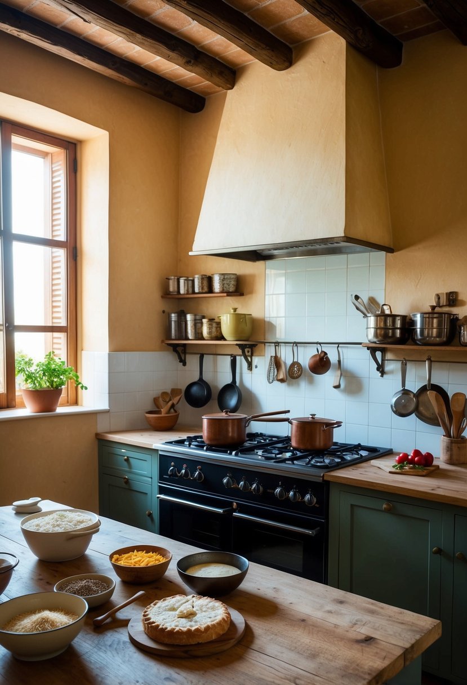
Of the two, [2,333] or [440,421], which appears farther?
[2,333]

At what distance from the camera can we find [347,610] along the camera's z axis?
1.33 metres

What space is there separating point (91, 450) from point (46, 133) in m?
2.00

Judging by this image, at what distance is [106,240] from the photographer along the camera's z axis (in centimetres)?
365

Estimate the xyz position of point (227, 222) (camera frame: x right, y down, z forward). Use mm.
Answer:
(-31, -669, 3223)

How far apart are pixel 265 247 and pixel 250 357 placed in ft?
2.92

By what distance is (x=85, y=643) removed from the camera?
3.88 ft

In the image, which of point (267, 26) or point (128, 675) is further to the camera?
point (267, 26)

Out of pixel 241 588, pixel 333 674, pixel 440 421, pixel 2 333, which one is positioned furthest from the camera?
pixel 2 333

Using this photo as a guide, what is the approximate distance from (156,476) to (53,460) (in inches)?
25.1

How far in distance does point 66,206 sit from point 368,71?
2011 millimetres

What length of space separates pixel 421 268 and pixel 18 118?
96.8 inches

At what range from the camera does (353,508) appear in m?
2.50

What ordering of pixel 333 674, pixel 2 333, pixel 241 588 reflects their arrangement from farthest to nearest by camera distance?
pixel 2 333 → pixel 241 588 → pixel 333 674

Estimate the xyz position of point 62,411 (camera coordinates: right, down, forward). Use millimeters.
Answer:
(-1025, 413, 3471)

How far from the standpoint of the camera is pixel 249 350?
3.67 meters

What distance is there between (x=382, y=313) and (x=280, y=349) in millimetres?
807

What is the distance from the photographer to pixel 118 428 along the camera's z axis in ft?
12.2

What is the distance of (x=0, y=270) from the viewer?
133 inches

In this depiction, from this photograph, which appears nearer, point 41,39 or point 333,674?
point 333,674

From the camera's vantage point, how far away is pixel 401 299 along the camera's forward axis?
3.04 m

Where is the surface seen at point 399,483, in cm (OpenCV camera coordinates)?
(68, 58, 238)

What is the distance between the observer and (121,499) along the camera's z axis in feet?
11.5
